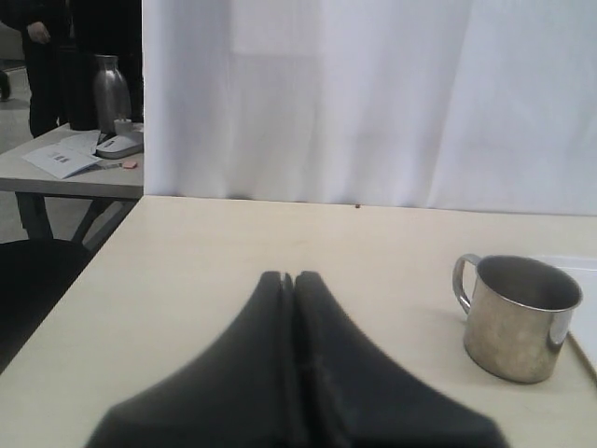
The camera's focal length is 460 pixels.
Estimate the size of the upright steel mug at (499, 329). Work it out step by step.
Physical span ≈ 10.8 cm
Opposite edges: (483, 369), (528, 258)
Span in the image = √((528 - 483)² + (369 - 258)²) = 120 px
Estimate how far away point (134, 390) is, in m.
0.37
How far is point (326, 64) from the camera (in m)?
0.61
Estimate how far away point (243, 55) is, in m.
0.61
